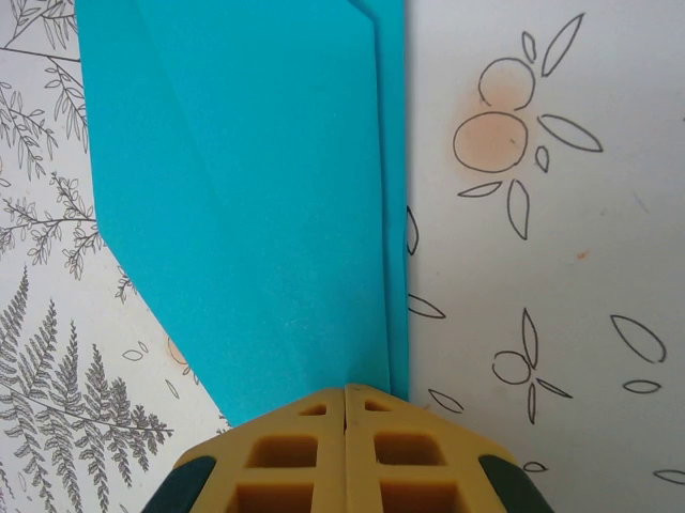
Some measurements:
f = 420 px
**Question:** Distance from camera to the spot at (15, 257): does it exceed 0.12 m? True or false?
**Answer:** True

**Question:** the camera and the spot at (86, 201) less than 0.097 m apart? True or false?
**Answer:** False

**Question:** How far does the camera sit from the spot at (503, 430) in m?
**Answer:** 0.081 m

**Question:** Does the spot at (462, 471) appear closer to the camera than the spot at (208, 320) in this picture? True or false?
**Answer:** True

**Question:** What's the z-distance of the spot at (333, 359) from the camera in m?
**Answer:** 0.094 m

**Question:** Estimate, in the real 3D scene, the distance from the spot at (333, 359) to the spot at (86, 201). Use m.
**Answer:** 0.095 m

